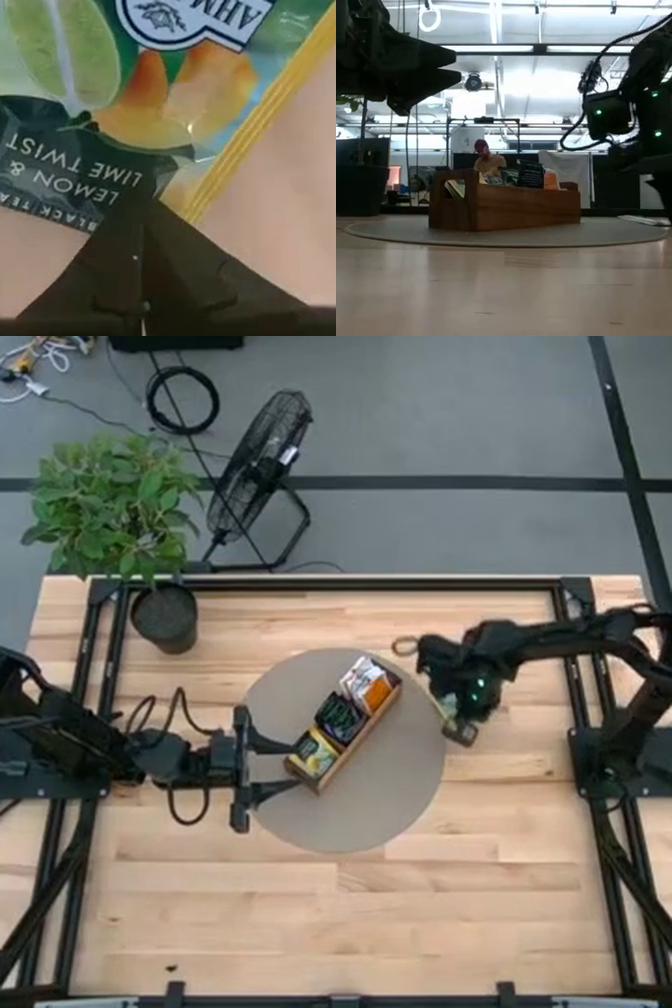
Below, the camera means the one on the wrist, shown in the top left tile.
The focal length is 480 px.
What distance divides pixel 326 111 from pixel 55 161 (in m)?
0.051

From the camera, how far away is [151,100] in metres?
0.083

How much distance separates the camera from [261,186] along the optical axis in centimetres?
10.0

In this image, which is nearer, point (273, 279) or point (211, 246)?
point (211, 246)

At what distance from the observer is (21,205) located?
9.1cm

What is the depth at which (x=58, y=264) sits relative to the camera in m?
0.102

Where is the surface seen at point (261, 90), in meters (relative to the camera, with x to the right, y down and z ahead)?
(0.016, -0.014, 0.086)

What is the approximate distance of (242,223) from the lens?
104 millimetres

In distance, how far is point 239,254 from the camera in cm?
10.9

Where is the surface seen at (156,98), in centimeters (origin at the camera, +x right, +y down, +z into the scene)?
(-0.2, -1.2, 8.3)

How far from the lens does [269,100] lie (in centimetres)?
8.8

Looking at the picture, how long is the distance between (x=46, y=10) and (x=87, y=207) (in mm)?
39

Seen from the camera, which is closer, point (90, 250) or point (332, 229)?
point (90, 250)

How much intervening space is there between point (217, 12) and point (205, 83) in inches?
0.48

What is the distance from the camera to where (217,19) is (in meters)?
0.078

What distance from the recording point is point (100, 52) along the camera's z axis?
77 millimetres

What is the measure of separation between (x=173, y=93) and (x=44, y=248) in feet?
0.142

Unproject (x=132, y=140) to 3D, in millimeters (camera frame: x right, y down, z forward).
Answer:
(-7, -5, 87)

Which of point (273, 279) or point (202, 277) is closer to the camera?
point (202, 277)
